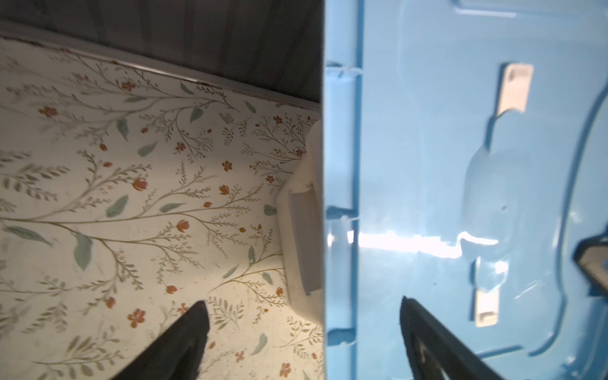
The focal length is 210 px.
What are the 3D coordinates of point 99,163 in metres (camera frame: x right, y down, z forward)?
(-0.258, -0.032, 0.267)

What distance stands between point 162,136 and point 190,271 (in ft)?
0.611

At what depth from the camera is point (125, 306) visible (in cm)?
23.7

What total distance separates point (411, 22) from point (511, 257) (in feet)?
0.499

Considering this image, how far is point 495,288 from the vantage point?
0.150 metres

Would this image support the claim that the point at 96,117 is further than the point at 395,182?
Yes

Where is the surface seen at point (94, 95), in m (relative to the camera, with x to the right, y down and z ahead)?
(-0.285, -0.120, 0.288)

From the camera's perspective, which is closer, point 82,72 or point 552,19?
point 552,19

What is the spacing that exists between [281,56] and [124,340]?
1.488 feet

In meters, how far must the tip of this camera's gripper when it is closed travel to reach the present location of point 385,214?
0.062

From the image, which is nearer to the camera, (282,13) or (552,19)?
(552,19)

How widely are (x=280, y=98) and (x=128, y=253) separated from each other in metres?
0.364

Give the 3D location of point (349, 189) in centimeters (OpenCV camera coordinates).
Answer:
(2.3, 0.0, 10.8)

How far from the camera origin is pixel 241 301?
296 millimetres

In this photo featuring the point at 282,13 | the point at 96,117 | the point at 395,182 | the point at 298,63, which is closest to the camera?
the point at 395,182

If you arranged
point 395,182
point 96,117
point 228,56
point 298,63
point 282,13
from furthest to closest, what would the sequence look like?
1. point 298,63
2. point 228,56
3. point 282,13
4. point 96,117
5. point 395,182

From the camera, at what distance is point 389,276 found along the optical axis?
0.129 meters

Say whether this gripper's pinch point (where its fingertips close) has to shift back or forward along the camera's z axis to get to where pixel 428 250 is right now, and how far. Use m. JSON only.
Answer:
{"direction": "forward", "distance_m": 0.034}

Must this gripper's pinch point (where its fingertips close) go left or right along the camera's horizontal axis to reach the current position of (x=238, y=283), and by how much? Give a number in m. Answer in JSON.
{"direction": "left", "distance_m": 0.093}

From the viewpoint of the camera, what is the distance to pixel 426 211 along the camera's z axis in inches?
4.76

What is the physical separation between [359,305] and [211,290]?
0.227 m

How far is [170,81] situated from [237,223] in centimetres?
24.3

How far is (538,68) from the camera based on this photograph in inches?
4.71

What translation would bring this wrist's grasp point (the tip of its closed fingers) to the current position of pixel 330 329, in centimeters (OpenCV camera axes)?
(1.6, 2.5, 3.0)

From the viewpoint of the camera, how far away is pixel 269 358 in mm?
290

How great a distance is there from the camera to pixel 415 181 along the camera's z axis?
0.379 ft

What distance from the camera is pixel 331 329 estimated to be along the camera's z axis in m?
0.124
